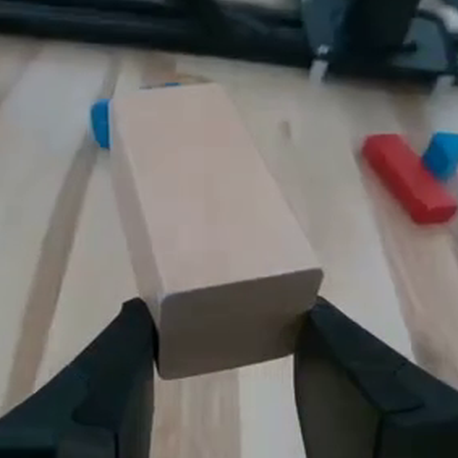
**Seen from the camera, is the motion left or right when the hand shifts sideways from where the wood block near (225, 264) is to where the red block near (431, 204) is?
a) left
b) right**
b

**Were the blue block near (449, 148) exchanged with an item placed at the very middle of the picture, in which direction, left or right, would the item be carried?
a) right
b) left**
a

**After mirroring the image horizontally, which of the two has the larger x coordinate, the blue block near (449, 148) or the wood block near (225, 264)?
a) the wood block
b) the blue block**
a

